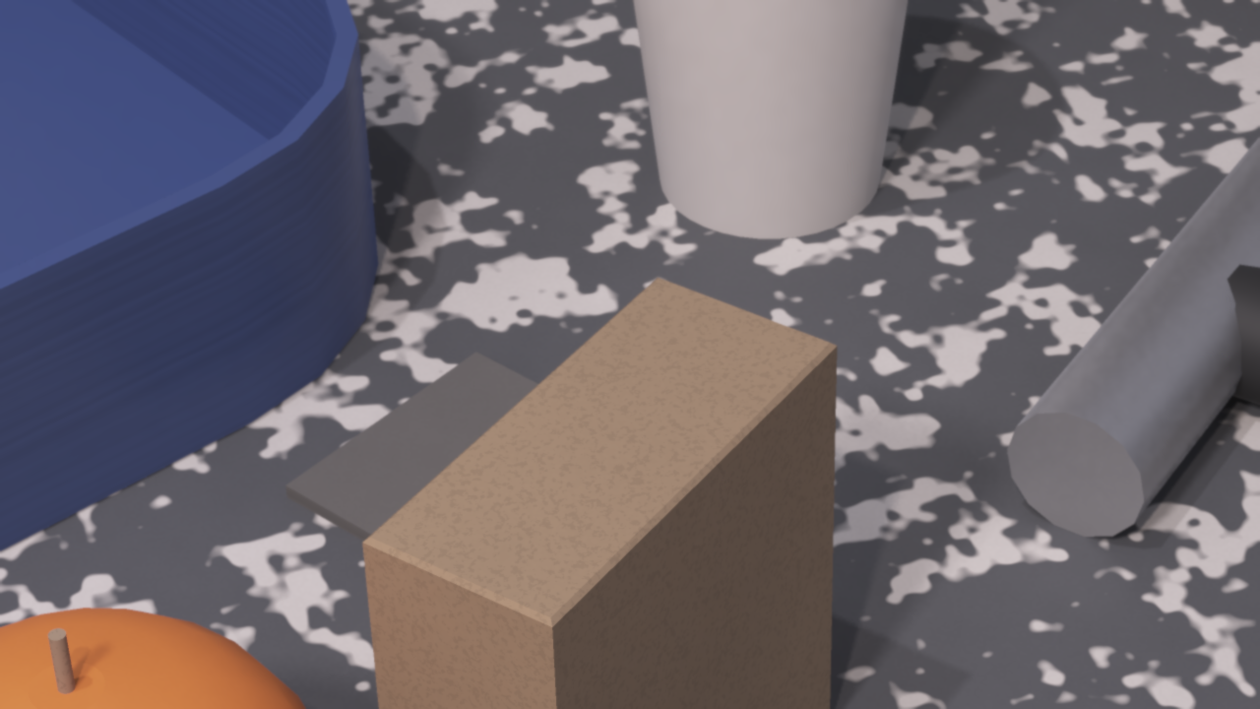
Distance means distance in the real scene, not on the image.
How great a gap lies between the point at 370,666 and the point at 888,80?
17.1cm

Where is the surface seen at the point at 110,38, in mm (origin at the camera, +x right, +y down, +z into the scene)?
(-116, -71, 711)

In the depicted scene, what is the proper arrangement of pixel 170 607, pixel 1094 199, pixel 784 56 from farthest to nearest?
1. pixel 1094 199
2. pixel 784 56
3. pixel 170 607

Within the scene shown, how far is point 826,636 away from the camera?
52.1cm

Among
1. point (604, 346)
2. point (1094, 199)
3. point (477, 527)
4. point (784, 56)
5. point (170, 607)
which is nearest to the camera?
point (477, 527)

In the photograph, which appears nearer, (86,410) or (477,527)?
(477,527)

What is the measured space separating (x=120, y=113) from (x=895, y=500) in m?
0.205

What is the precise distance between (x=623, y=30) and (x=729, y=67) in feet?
0.322

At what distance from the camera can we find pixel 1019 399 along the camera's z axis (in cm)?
60.6

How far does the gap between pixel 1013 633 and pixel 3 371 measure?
18.3 cm

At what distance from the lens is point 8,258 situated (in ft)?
2.114

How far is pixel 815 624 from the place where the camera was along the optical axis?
0.516 m

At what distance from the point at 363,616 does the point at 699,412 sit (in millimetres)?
112

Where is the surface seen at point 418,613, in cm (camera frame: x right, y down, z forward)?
(-3.0, 3.7, 45.4)

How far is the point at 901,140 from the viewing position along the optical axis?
67.7 centimetres

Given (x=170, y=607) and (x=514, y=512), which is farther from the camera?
(x=170, y=607)

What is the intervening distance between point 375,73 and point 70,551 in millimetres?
166

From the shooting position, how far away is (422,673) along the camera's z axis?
461 mm

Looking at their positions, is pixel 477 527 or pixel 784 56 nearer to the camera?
pixel 477 527

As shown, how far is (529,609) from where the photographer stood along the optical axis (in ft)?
1.441

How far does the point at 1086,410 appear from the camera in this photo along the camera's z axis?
561 millimetres

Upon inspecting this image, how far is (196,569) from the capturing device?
0.573 metres

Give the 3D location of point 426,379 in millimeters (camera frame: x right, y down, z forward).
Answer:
(-39, 5, 615)
